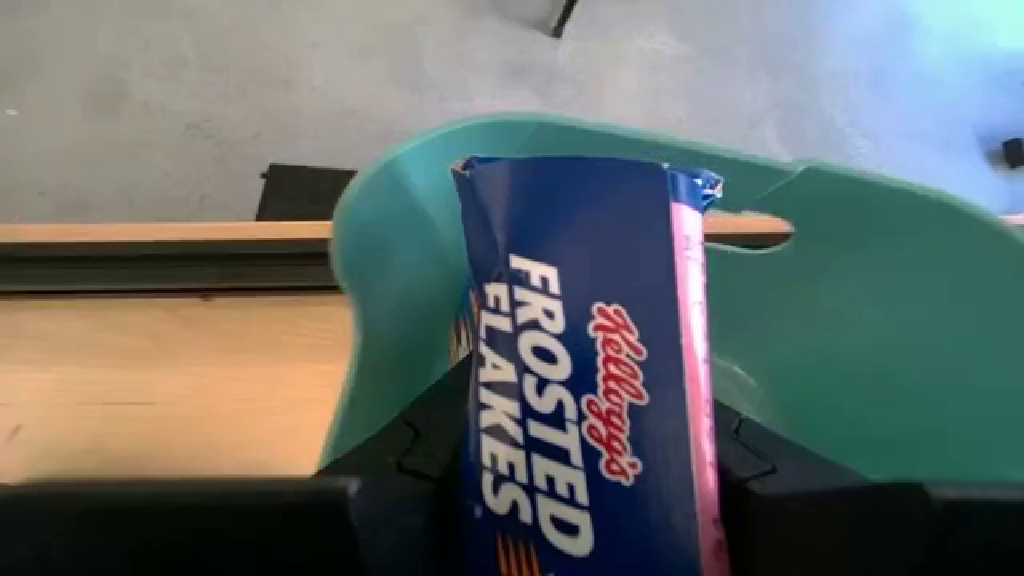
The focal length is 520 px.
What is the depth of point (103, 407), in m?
0.219
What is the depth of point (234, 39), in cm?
130.7
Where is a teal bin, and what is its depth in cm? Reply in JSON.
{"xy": [866, 314], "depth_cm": 15.4}
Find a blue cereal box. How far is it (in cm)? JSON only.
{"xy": [588, 477], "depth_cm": 6.1}
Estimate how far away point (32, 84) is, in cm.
123.8
